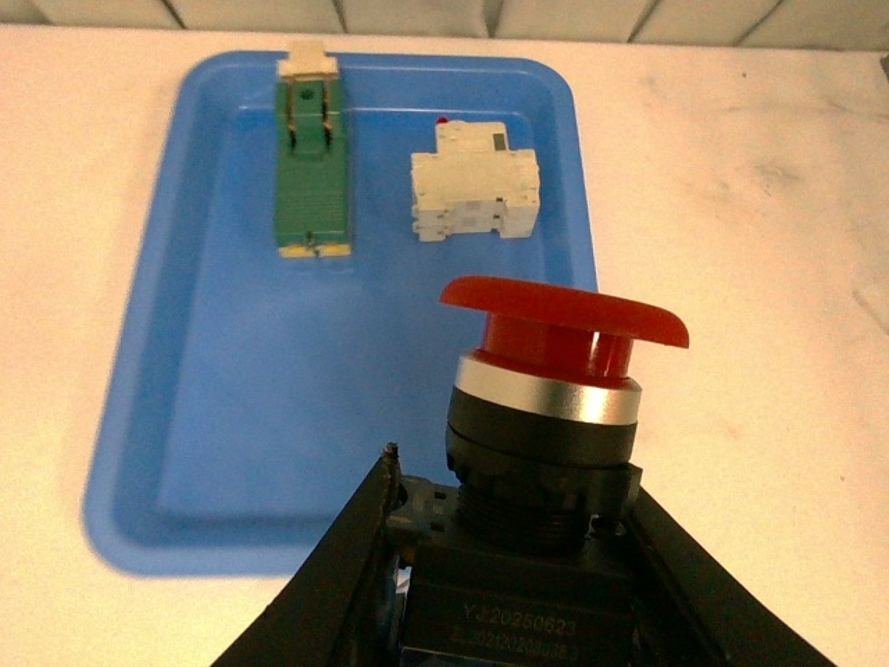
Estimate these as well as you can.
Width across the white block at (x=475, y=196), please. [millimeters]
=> approx. 77 mm
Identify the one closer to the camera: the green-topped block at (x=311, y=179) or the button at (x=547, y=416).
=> the button
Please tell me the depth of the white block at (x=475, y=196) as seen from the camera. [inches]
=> approx. 12.9 in
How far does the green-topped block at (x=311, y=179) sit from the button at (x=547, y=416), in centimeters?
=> approx. 29.6 cm
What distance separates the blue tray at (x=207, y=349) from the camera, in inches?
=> approx. 12.7 in
